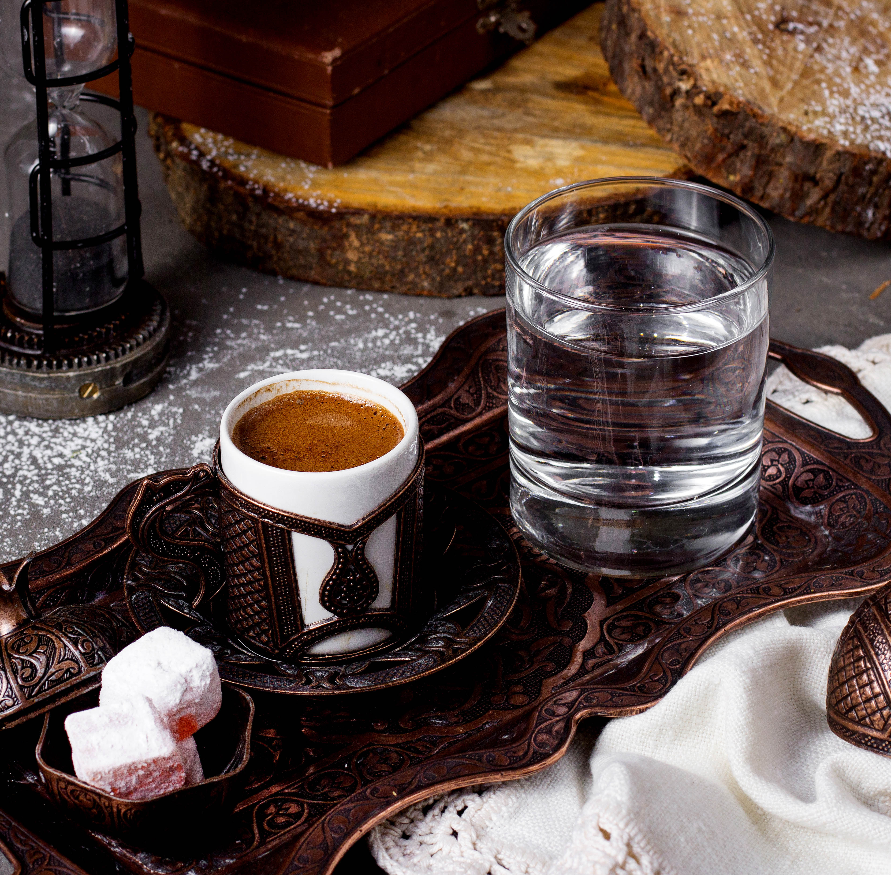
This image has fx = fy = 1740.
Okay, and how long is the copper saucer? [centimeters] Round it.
11 cm.
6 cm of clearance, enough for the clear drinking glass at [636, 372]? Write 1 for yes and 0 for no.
0
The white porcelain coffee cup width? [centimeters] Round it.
5 cm.
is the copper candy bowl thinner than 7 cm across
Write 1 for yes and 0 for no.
1
